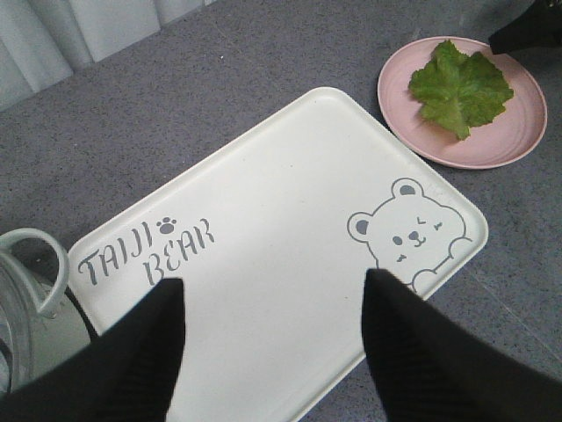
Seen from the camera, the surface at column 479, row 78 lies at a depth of 54.4 centimetres.
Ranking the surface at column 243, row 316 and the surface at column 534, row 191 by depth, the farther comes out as the surface at column 534, row 191.
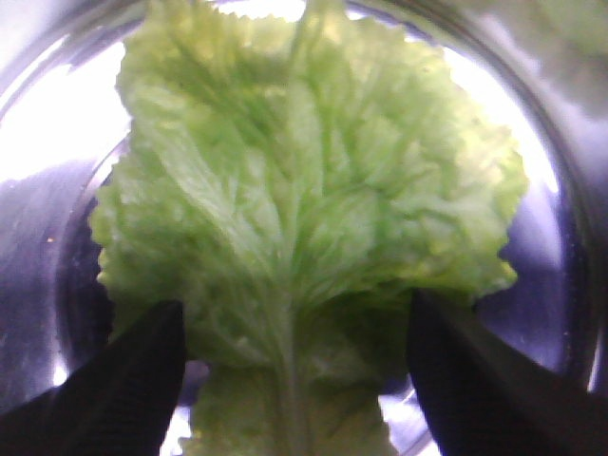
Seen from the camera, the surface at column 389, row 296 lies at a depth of 11.5 centimetres.
